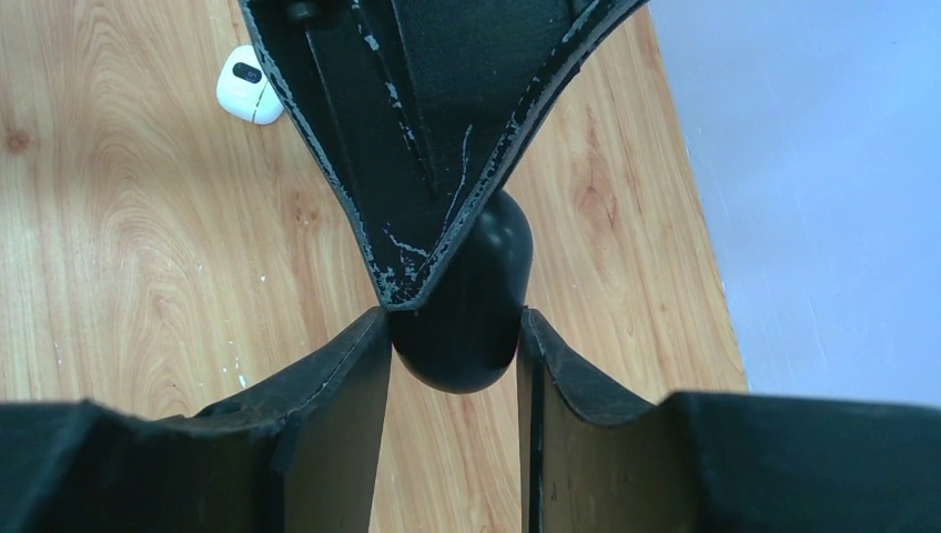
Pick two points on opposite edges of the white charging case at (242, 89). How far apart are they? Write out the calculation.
Physical size ≈ 4.7 cm
Endpoints: (227, 59), (260, 123)
Size in pixels = √((260 - 227)² + (123 - 59)²) = 72 px
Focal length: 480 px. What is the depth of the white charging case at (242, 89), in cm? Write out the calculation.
Distance from the camera = focal length · physical size / size in pixels = 480 · 4.7 / 72 = 31.3 cm
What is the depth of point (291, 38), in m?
0.091
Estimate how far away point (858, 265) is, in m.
0.419
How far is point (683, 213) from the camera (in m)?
0.527
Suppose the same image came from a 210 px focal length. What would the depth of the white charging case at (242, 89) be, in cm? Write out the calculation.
Distance from the camera = focal length · physical size / size in pixels = 210 · 4.7 / 72 = 13.7 cm
